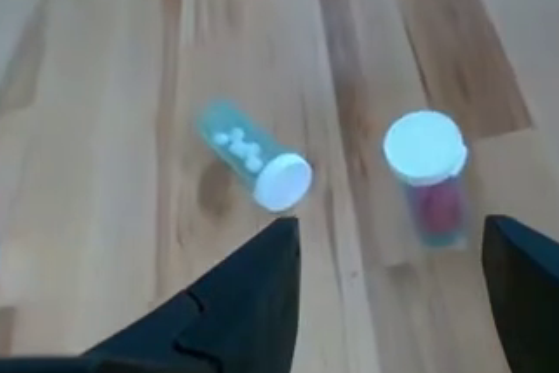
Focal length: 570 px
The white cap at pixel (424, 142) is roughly 26mm across.
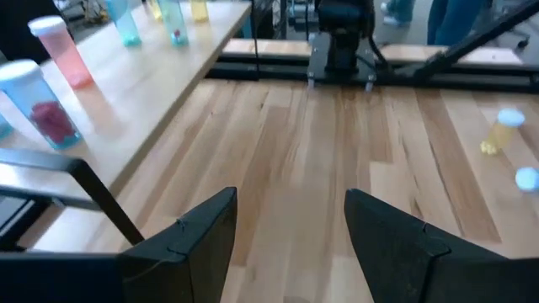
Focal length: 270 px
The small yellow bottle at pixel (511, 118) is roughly 25mm across.
